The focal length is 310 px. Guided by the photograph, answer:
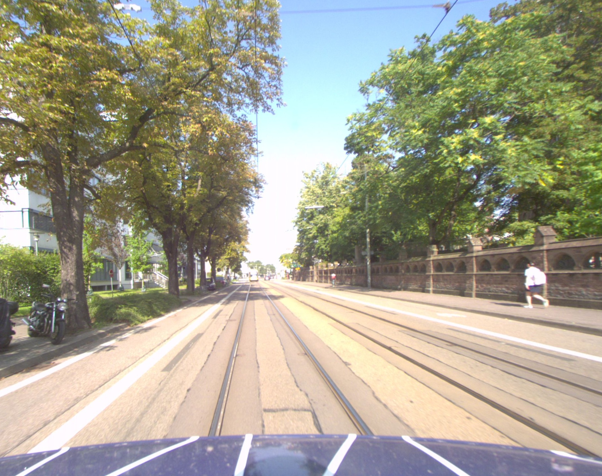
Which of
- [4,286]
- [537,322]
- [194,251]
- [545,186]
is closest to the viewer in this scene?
[537,322]

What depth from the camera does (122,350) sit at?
641 centimetres

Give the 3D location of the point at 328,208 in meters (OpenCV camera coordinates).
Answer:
(4.43, -5.10, 58.83)

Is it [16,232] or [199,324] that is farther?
[16,232]

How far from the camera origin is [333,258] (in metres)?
50.1

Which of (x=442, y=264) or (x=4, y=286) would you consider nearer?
(x=4, y=286)

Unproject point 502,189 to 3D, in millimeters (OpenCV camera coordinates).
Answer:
(12608, -2850, 22825)

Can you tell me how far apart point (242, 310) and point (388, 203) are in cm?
1463

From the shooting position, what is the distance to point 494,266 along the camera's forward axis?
1507cm

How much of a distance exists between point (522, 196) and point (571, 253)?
51.6 feet

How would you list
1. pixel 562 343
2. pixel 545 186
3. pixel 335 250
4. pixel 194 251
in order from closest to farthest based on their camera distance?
pixel 562 343 < pixel 545 186 < pixel 194 251 < pixel 335 250

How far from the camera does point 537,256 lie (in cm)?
1294

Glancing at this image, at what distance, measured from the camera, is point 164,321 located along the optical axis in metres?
11.0

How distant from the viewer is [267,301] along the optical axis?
1871 centimetres

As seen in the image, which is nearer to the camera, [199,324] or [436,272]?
[199,324]

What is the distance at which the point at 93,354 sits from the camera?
612 cm

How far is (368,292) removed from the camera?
24.7 meters

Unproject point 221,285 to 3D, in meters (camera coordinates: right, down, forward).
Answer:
(-11.24, 6.56, 40.85)

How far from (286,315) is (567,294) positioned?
947 centimetres

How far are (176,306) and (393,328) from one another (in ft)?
37.4

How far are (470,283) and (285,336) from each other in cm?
1175

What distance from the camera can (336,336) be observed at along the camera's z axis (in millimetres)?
8050

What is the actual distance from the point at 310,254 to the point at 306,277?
4.72 m
